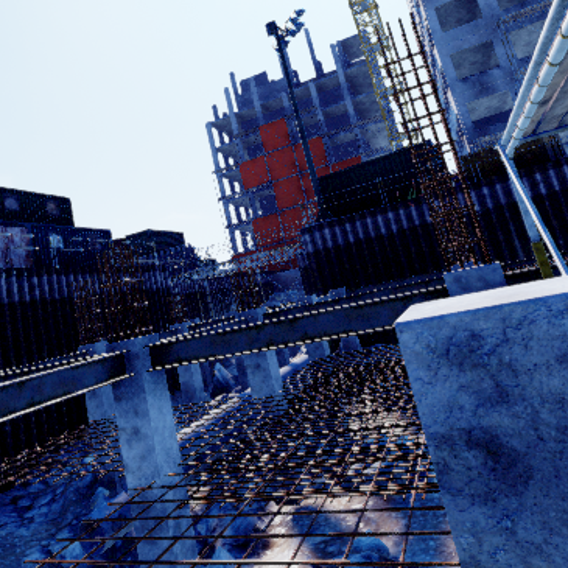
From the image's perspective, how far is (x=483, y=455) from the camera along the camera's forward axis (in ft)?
4.47

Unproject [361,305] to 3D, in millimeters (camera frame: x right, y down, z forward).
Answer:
(965, 219, 6742)

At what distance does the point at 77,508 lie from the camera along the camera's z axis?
13.3 m

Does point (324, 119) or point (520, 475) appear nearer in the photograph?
point (520, 475)

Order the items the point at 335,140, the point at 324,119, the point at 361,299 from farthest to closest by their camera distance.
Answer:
1. the point at 324,119
2. the point at 335,140
3. the point at 361,299

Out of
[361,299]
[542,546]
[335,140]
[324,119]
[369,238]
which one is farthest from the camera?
[324,119]

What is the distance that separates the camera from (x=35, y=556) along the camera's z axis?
37.3 ft

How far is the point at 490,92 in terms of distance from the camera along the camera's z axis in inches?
1426

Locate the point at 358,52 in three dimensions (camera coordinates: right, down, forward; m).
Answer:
(11.70, -36.89, 75.86)

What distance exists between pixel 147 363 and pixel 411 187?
63.3 ft

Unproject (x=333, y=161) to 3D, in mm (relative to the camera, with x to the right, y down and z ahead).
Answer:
(6250, -16277, 64026)

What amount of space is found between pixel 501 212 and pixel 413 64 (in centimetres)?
1761

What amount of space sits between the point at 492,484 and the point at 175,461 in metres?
7.23

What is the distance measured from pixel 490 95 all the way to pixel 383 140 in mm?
36146

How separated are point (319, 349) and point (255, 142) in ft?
192

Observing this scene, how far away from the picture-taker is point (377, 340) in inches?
942

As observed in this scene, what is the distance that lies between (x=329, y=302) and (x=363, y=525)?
438 centimetres

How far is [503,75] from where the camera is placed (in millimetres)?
35883

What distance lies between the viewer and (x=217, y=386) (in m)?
25.9

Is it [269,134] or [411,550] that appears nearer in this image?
[411,550]

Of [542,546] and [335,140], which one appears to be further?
[335,140]

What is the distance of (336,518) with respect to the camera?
11095 mm

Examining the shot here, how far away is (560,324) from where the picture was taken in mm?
1289
